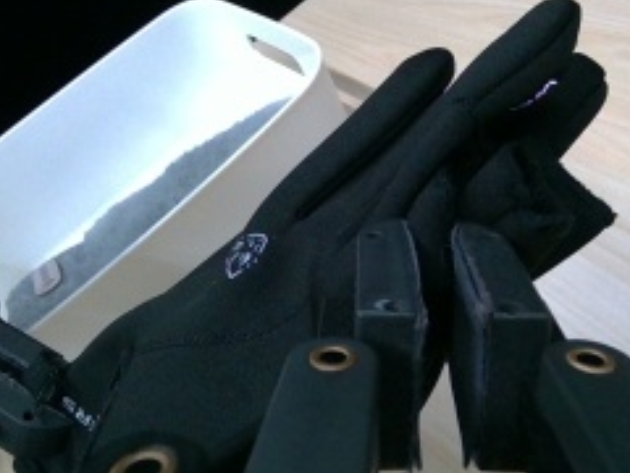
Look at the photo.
**Question:** So which is further, the glove at x=248, y=303 or the bin at x=140, y=132? Tell me briefly.
**Answer:** The bin sits farther back.

**Question:** From the camera, how far is the surface at x=198, y=127? Tell me briefly.
**Answer:** Roughly 0.487 m from the viewpoint.

**Question:** How much distance separates the camera from the surface at x=515, y=232? Tell me briefly.
**Answer:** The camera is 0.097 m from the surface at x=515, y=232.

**Question:** Let me know the depth of the surface at x=161, y=232. Tell me briefly.
**Answer:** Somewhere near 0.292 m.

**Question:** i need the depth for the surface at x=557, y=101
Tell me briefly.
**Answer:** About 0.116 m.

**Question:** What depth does the camera see the surface at x=9, y=382 at? Tell me briefly.
**Answer:** Close to 0.177 m.

**Question:** Which is further into the scene, the surface at x=489, y=277 or the surface at x=292, y=250? Tell me briefly.
**Answer:** The surface at x=292, y=250 is the more distant one.

**Question:** Estimate the distance that separates the glove at x=248, y=303 and the bin at x=140, y=132. Tell me briefly.
**Answer:** Around 0.377 m.

